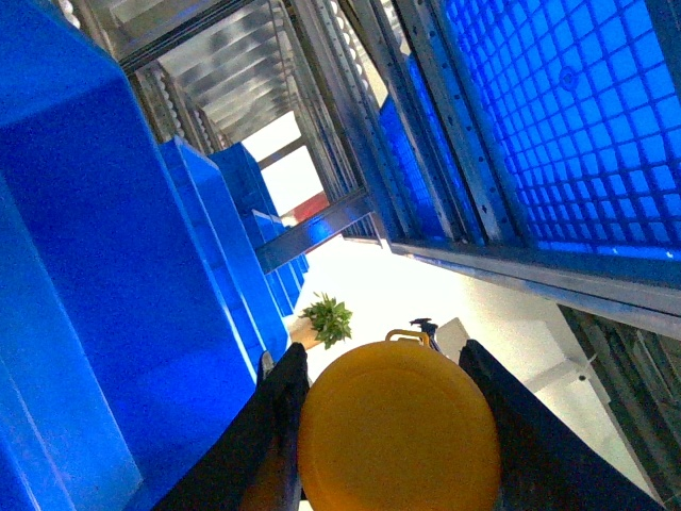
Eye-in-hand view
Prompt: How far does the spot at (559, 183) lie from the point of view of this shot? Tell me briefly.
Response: From the viewpoint of this photo, the spot at (559, 183) is 42.5 centimeters away.

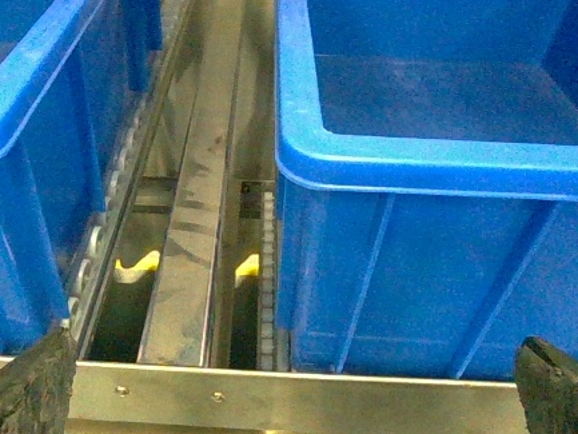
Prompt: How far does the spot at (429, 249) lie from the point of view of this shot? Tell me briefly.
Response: From the viewpoint of this photo, the spot at (429, 249) is 23.8 centimeters away.

